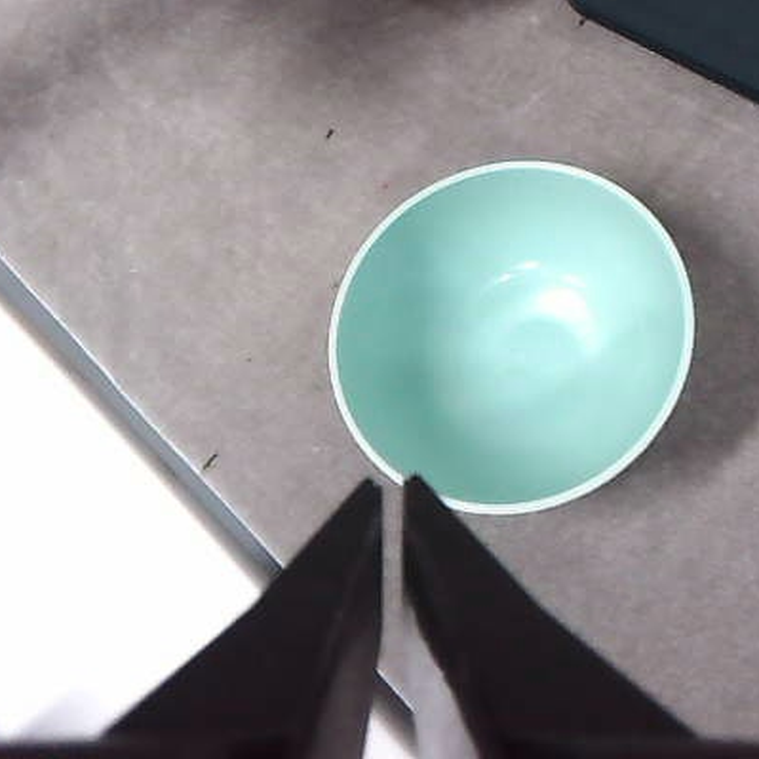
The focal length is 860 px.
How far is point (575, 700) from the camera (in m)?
0.070
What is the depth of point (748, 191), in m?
0.319
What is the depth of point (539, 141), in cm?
35.7
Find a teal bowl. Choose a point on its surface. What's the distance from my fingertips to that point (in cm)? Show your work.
Where the fingertips would meet: at (394, 505), depth ≈ 12.3 cm
Teal bowl: at (514, 312), depth ≈ 32.6 cm
Ahead = object depth − fingertip depth = 32.6 − 12.3 = 20.3 cm
Right of the fingertips ≈ 4.7 cm
Down from the fingertips ≈ -2.5 cm
Straight-line distance = √(ahead² + right² + down²) = √(20.3² + 4.7² + (-2.5)²) = 21.0 cm
